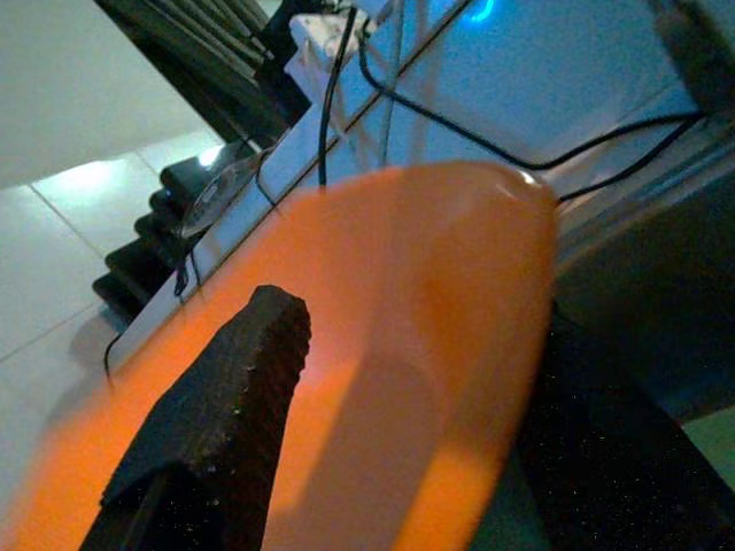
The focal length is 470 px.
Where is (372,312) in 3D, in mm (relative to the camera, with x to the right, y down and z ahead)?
(2, 20, 192)

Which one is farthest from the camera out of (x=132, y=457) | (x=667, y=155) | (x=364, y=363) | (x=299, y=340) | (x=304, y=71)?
(x=304, y=71)

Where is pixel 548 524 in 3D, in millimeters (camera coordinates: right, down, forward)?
(28, 39, 68)

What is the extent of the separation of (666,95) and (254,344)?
16.24 inches

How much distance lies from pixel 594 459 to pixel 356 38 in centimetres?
44.7

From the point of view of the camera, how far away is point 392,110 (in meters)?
0.436

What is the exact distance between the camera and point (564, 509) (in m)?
0.066

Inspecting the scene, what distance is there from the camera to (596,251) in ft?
1.129

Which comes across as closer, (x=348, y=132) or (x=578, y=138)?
(x=578, y=138)

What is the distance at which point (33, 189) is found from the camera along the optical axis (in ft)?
2.932

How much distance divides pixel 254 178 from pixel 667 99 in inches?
15.98

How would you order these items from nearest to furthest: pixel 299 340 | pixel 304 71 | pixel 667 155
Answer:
1. pixel 299 340
2. pixel 667 155
3. pixel 304 71

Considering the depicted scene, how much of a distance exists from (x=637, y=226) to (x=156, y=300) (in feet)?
2.089

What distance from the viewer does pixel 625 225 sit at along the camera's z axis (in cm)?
33.5

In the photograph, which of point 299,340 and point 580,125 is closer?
point 299,340

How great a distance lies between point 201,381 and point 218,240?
550 mm

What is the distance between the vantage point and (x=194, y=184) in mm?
660

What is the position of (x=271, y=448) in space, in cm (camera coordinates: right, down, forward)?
(-1.6, 2.9, 7.3)

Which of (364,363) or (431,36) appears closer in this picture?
(364,363)

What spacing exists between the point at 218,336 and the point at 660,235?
0.340 m

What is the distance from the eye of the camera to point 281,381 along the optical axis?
8.3 cm

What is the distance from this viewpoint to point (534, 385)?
0.073 meters

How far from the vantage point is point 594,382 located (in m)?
0.066
